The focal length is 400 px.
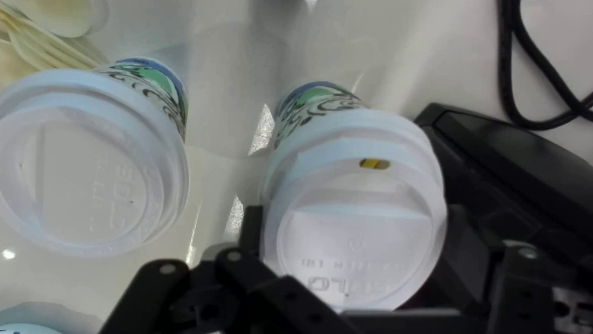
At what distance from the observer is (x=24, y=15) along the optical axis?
0.789ft

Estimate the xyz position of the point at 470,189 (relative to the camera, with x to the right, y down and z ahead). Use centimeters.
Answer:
(9.5, 1.2, 22.0)

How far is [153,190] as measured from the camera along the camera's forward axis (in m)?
0.17

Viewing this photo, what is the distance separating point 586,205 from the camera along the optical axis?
18.5 centimetres

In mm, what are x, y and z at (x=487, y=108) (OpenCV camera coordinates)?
(145, -44, 308)

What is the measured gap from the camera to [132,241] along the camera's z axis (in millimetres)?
182

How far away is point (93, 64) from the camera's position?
0.843 ft

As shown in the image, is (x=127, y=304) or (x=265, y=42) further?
(x=265, y=42)

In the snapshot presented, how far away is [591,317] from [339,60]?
0.21m

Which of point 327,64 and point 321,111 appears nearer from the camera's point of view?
point 321,111

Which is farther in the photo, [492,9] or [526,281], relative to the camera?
[492,9]

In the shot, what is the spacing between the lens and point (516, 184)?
0.20 metres

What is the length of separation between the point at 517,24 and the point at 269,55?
0.549ft

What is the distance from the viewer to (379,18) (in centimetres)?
26.9

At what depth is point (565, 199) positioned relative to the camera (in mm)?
185

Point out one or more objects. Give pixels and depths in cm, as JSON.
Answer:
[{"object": "white paper cup lid", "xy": [356, 233], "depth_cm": 15.3}]

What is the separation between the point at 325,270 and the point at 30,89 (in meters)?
0.14
